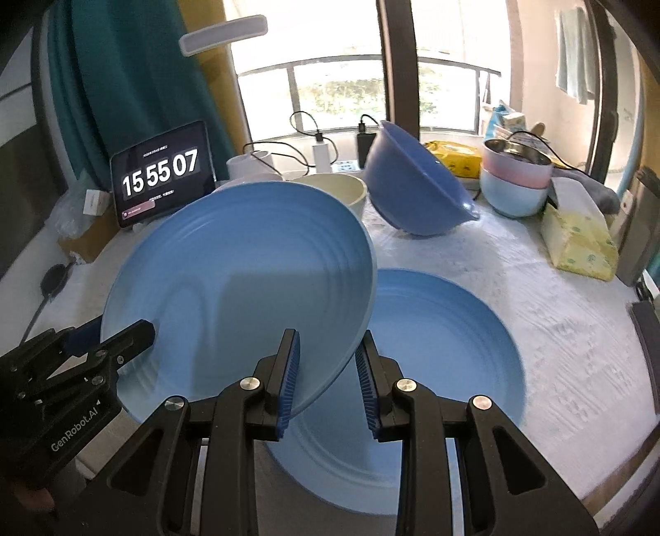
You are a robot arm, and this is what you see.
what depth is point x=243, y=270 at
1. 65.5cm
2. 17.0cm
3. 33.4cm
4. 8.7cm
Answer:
2. 17.0cm
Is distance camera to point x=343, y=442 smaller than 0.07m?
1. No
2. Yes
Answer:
1. No
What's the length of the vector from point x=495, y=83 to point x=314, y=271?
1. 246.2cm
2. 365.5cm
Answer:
1. 246.2cm
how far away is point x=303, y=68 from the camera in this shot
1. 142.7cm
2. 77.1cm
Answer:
1. 142.7cm
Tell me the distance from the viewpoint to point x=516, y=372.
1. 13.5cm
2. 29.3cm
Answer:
1. 13.5cm
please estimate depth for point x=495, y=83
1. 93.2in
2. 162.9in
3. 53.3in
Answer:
3. 53.3in
